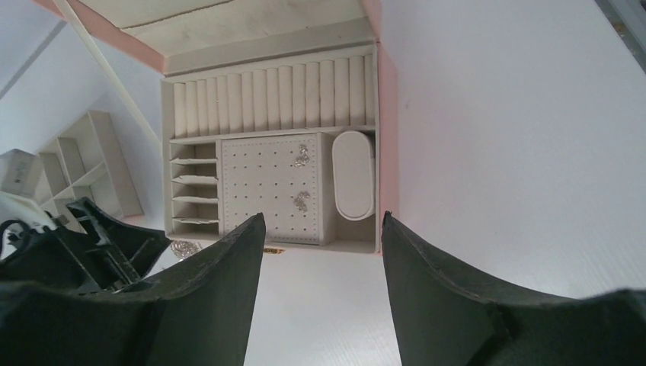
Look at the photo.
Where along the depth axis is the open pink box at [385, 152], counting from the camera? Report lengths in inches. Use a full sentence. Answer: The estimated depth of the open pink box at [385, 152] from the camera is 10.6 inches.
Give an estimate of the distance between point [182, 43] and the open pink box at [385, 152]. Report lengths in inches. Reply in plain English. Answer: Straight-line distance, point [182, 43] to the open pink box at [385, 152]: 8.4 inches.
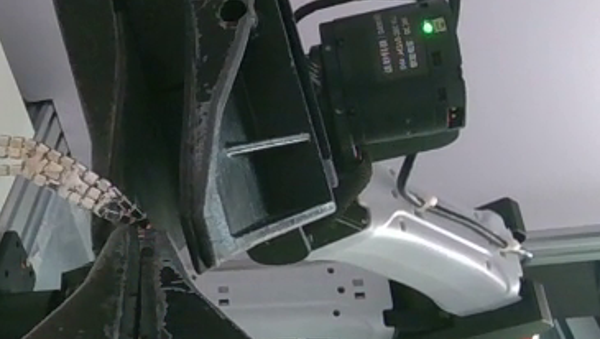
Where along the depth axis is point [273, 112], counting from the camera? Report lengths in inches. Use a full sentence. Answer: The estimated depth of point [273, 112] from the camera is 8.6 inches.
Give an estimate of the distance between point [184, 224] and point [433, 89]. Report lengths in inches. Tell me briefly. Answer: Straight-line distance, point [184, 224] to point [433, 89]: 6.5 inches.
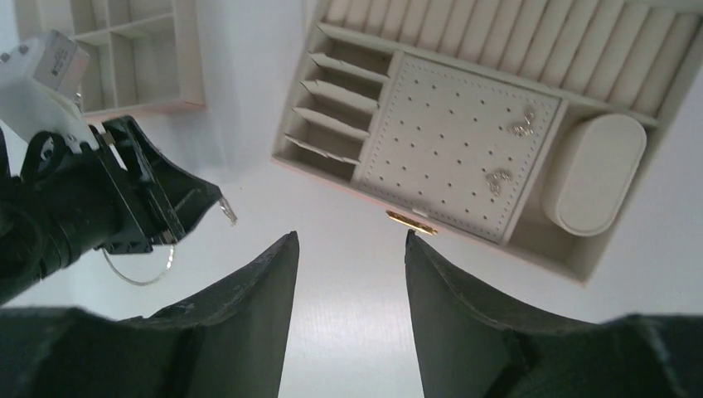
Where along the depth axis is the open pink jewelry box at [432, 124], counting from the camera? Report lengths in inches. Use a full sentence. Answer: The estimated depth of the open pink jewelry box at [432, 124] from the camera is 9.3 inches.
Give an estimate of the distance between the open pink jewelry box at [432, 124] and point [564, 50]. Report lengths in inches. Reply in plain English. Answer: Straight-line distance, the open pink jewelry box at [432, 124] to point [564, 50]: 3.5 inches.
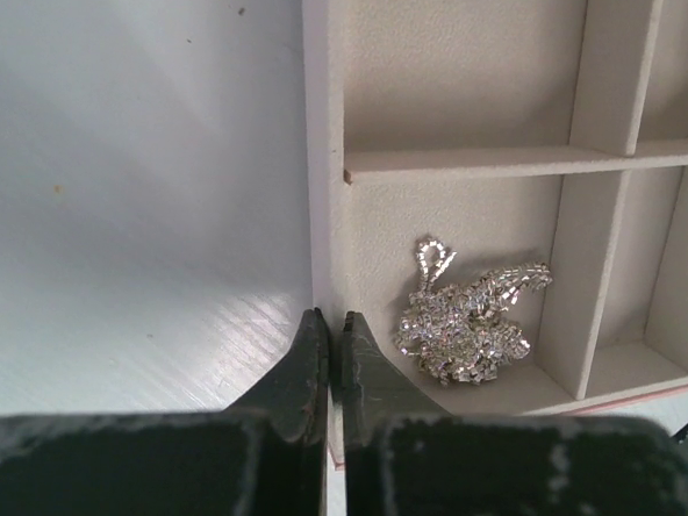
Where along the depth axis is the tray wall at [321, 156], counting from the camera? Report lengths in inches. Use a full sentence. Answer: The estimated depth of the tray wall at [321, 156] from the camera is 5.0 inches.
Give an estimate of the distance between the tray wall at [321, 156] and point [160, 11]. Report lengths in inches. Tell me briefly. Answer: Straight-line distance, the tray wall at [321, 156] to point [160, 11]: 2.0 inches.
